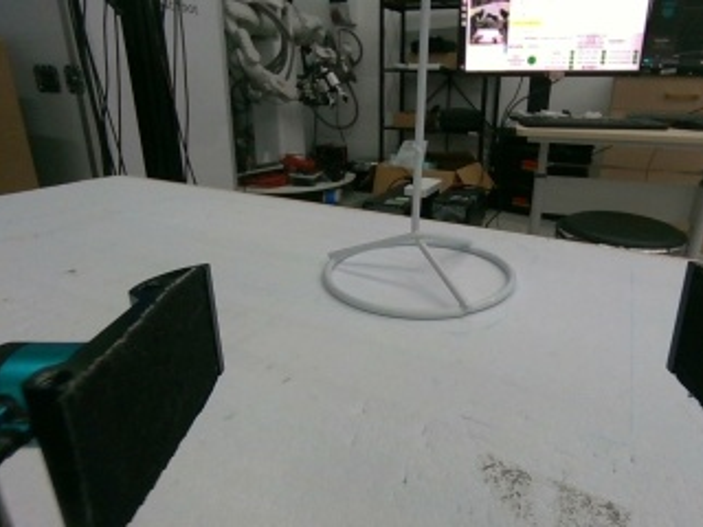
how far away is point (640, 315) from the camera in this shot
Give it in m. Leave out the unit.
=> 0.28
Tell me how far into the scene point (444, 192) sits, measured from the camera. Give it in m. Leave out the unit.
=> 1.96
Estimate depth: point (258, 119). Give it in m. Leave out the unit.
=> 2.73
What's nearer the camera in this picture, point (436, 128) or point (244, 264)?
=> point (244, 264)
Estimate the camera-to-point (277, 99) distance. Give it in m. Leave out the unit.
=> 2.65
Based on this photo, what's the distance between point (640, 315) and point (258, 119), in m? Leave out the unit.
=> 2.69
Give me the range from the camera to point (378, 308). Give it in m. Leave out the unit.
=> 0.29
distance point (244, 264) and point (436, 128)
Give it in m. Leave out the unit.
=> 2.84
